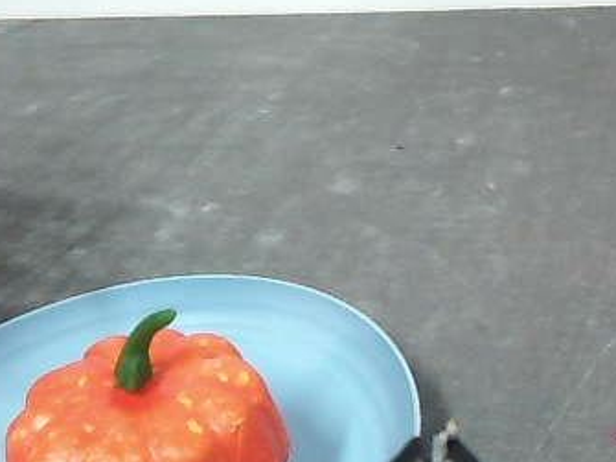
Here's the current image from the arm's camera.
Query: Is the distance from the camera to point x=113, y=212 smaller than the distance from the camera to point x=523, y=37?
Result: Yes.
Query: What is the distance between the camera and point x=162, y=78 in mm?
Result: Approx. 662mm.
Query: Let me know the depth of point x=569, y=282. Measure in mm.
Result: Approx. 357mm.
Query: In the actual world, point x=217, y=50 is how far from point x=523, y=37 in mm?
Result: Approx. 246mm.
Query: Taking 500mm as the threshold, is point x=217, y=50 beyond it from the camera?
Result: Yes.
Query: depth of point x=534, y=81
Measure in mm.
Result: Approx. 565mm.
